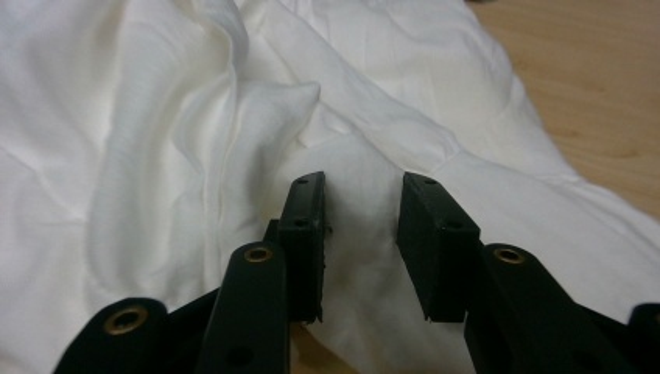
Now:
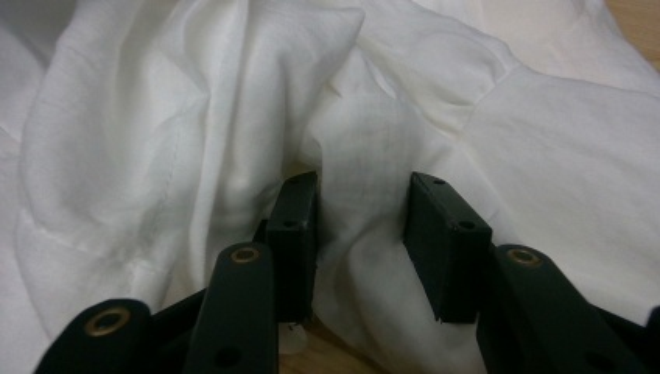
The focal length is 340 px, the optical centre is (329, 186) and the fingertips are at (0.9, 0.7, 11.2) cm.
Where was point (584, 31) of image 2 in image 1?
[508, 120]
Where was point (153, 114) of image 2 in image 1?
[169, 193]
